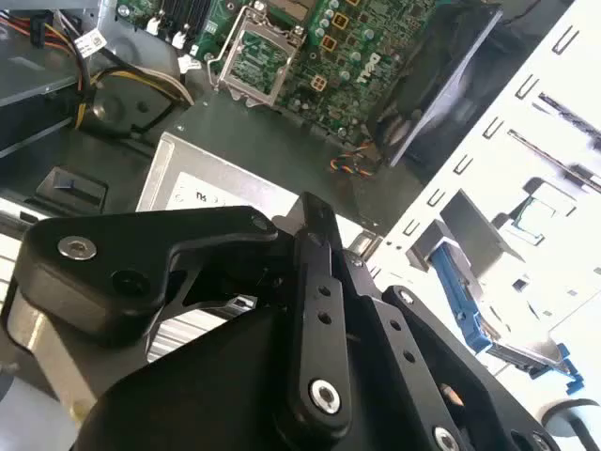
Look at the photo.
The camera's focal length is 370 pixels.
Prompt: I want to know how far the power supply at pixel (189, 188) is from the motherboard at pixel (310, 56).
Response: about 17 centimetres

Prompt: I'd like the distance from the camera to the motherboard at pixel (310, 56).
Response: about 31 centimetres

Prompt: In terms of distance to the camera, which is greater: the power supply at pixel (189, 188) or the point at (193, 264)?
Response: the power supply at pixel (189, 188)

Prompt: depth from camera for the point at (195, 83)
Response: about 33 centimetres

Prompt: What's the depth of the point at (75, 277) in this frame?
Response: about 6 centimetres

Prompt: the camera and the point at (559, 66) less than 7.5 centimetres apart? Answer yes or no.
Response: no

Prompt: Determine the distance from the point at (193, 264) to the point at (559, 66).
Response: about 18 centimetres

